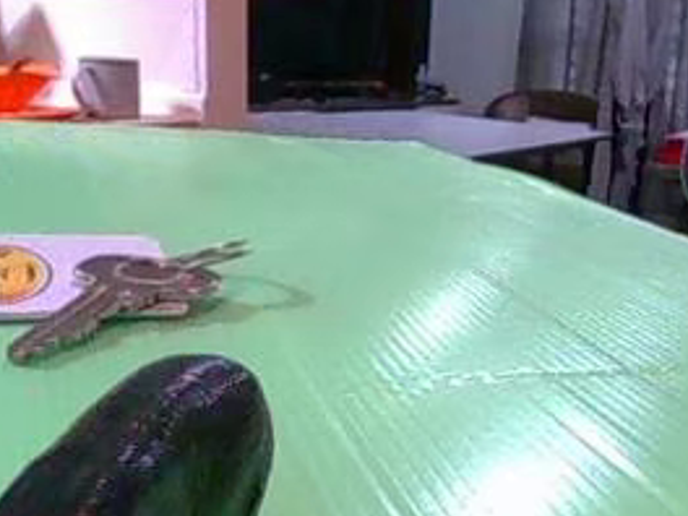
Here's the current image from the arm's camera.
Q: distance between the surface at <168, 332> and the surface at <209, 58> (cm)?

Close to 125 centimeters.

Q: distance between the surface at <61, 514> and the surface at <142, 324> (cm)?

Close to 17 centimeters.

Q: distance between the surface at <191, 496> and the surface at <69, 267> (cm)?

Close to 19 centimeters.

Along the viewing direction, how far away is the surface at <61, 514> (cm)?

It's roughly 7 centimeters from the lens.

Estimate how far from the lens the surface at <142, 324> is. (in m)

0.24 meters from the camera.

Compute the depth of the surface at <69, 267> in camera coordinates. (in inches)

It's about 11 inches away.

